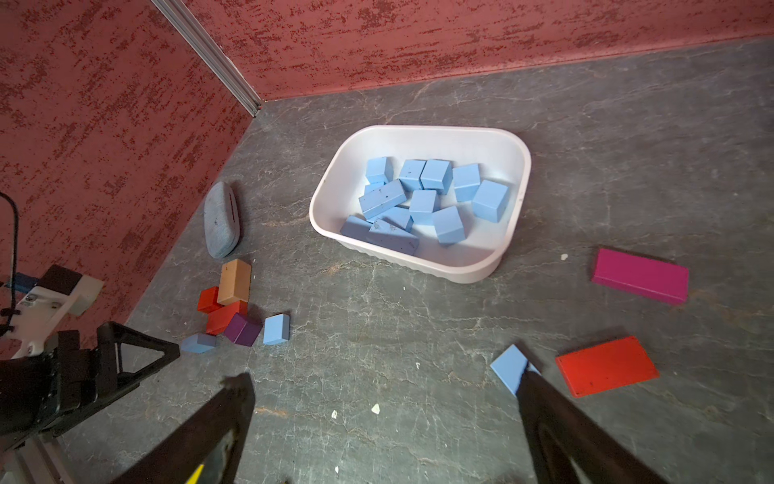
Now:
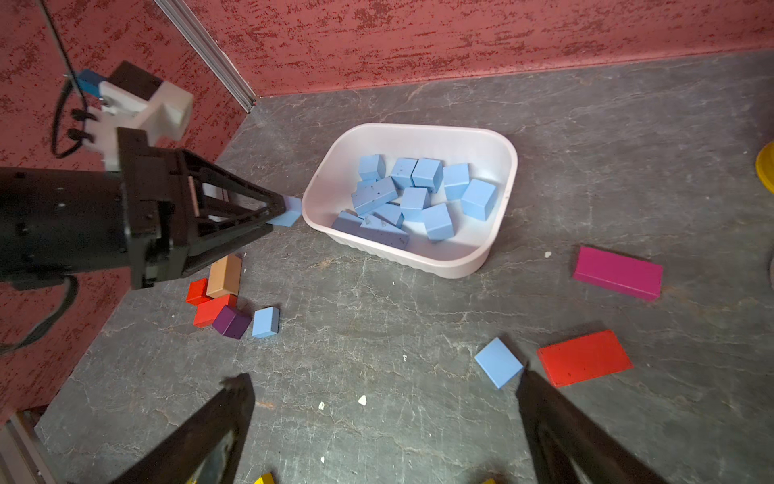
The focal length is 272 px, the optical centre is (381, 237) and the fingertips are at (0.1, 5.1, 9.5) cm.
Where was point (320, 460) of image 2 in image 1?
[334, 469]
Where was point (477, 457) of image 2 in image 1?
[495, 468]
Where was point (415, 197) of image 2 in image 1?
[425, 199]
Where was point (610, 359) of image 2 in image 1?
[635, 367]
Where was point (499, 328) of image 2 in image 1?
[515, 334]
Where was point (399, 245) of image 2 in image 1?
[408, 249]
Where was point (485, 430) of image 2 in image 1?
[503, 440]
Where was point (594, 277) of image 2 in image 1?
[615, 281]
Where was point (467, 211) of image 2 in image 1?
[478, 213]
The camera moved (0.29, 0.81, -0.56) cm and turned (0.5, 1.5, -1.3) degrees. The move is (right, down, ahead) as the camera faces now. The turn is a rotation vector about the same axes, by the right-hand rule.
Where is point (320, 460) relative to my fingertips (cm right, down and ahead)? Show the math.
Same point in image 1: (334, 469)
Lens distortion: small
Without the rotation = (334, 469) rotated by (-0.5, -1.5, 1.3) degrees = (321, 473)
Parallax in y = 473 − 460 = 13 px
Pixels from centre = 473 − 237 = 236 px
Depth = (focal length × move down − pixels from centre × move ahead) / parallax = (272 × 0.81 − 236 × (-0.56)) / 13 = (220.32 − (-132.16)) / 13 = 352.48 / 13 = 27.1 cm
Right of the camera ≈ -6.1 cm
Down from the camera ≈ 20.7 cm
Offset = (right, down, depth) − fingertips = (-6.1, 20.7, 27.1) − (0.1, 5.1, 9.5) = (-6.2, 15.6, 17.6) cm
If I closed now, would that point be between the fingertips? no
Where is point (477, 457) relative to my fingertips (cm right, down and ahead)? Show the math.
Same point in image 1: (495, 468)
Lens distortion: small
Without the rotation = (495, 468) rotated by (-0.5, -1.5, 1.3) degrees = (482, 472)
Parallax in y = 472 − 457 = 15 px
Pixels from centre = 472 − 237 = 235 px
Depth = (focal length × move down − pixels from centre × move ahead) / parallax = (272 × 0.81 − 235 × (-0.56)) / 15 = (220.32 − (-131.6)) / 15 = 351.92 / 15 = 23.5 cm
Right of the camera ≈ 8.2 cm
Down from the camera ≈ 17.8 cm
Offset = (right, down, depth) − fingertips = (8.2, 17.8, 23.5) − (0.1, 5.1, 9.5) = (8.1, 12.7, 14.0) cm
If I closed now, would that point be between the fingertips? no
